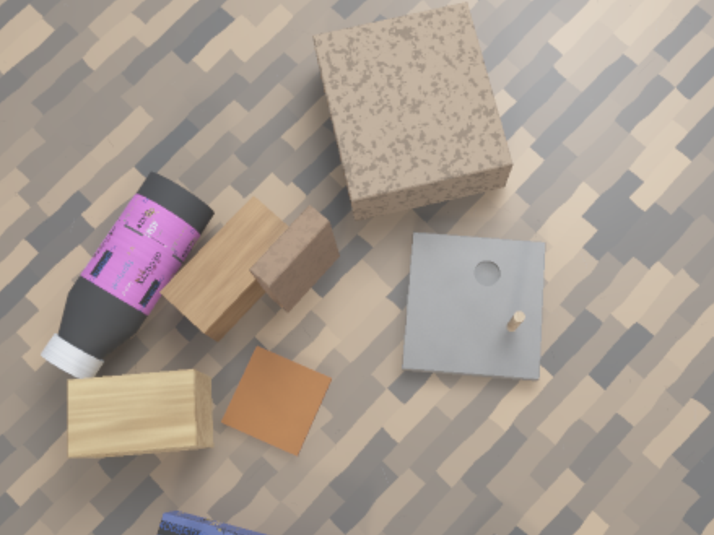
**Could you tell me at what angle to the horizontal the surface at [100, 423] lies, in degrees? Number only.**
0

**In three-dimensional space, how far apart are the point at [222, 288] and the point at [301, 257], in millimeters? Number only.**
55

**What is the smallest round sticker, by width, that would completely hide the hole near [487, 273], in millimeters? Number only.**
15

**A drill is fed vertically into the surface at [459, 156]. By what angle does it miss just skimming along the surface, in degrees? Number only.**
90

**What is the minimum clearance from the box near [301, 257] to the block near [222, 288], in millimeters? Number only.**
4

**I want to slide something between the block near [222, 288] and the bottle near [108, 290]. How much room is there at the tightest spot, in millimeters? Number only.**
4

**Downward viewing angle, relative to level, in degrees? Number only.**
77

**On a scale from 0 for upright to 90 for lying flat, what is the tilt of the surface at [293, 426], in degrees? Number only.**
90

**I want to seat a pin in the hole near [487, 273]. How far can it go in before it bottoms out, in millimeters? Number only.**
4

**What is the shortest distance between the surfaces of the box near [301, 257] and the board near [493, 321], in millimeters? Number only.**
41

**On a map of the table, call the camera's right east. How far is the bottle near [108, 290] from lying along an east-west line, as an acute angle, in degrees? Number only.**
59

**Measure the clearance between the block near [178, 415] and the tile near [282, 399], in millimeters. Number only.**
5

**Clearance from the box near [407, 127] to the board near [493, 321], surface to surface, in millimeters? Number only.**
16

